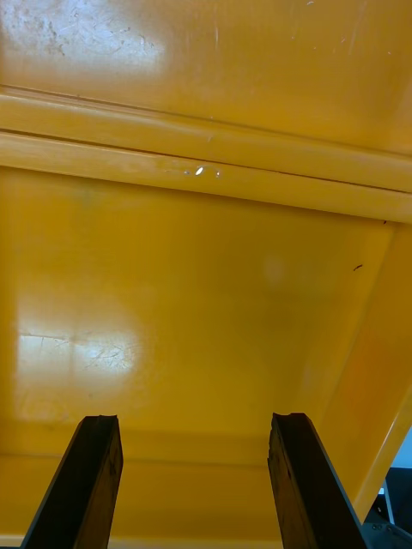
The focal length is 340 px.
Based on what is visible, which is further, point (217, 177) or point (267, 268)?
point (267, 268)

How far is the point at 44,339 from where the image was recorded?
0.265 meters

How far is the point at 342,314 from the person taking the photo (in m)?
0.272

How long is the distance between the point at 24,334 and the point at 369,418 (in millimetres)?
275

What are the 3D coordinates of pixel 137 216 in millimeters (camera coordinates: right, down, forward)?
(-41, -34, 233)

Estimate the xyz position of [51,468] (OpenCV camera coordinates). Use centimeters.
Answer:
(-13.5, 18.7, 30.7)

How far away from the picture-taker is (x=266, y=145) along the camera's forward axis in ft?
0.520

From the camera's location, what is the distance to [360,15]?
0.194m

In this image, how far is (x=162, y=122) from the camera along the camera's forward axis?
0.155 m

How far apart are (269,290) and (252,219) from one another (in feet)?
0.192

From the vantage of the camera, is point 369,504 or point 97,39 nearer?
point 97,39

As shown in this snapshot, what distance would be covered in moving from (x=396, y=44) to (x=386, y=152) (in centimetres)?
6.2

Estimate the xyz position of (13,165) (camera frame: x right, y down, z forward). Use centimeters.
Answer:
(-8.7, -4.7, 15.7)

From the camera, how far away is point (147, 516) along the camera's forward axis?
0.947 ft

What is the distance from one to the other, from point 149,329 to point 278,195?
153mm

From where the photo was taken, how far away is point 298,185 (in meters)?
0.166

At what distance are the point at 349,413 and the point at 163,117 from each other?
10.66 inches

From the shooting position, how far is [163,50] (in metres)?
0.196

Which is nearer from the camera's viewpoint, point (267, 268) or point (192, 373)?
point (267, 268)

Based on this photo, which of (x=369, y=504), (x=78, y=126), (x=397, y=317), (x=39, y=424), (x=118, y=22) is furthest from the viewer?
(x=39, y=424)

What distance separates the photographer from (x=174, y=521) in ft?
0.946

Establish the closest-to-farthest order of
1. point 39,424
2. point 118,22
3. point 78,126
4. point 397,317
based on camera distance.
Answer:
1. point 78,126
2. point 118,22
3. point 397,317
4. point 39,424

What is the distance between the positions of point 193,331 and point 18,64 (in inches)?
8.35
